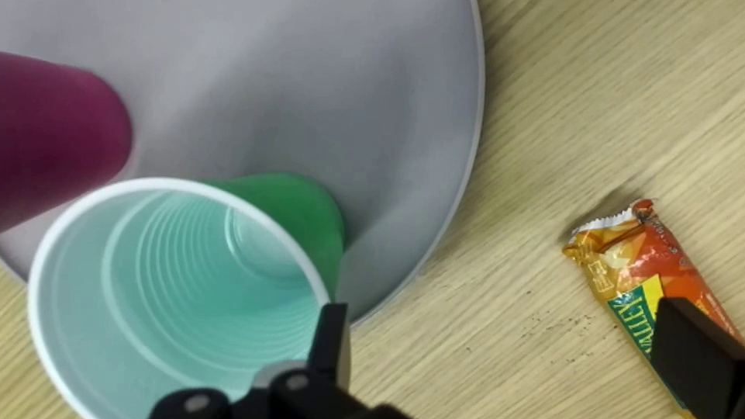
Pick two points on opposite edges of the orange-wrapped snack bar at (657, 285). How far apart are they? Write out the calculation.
True size ~ 4.0 cm
Edge pixels: (614, 314), (691, 263)
Apparent size = sqrt((691 - 614)**2 + (314 - 263)**2) = 92 px
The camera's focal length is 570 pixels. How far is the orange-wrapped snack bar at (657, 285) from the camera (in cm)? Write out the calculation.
Depth = focal length * true size / apparent size = 570 * 4.0 / 92 = 24.8 cm
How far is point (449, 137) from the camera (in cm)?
26.0
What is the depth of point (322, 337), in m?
0.14
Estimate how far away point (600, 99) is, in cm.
25.4
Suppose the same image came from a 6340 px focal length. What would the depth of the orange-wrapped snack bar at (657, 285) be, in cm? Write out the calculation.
Depth = focal length * true size / apparent size = 6340 * 4.0 / 92 = 275.7 cm
